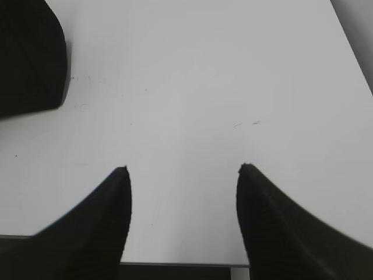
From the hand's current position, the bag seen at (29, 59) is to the left.
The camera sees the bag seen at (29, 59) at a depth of 35.2 cm.
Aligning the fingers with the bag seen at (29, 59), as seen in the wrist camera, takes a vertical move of 0.6 cm up.
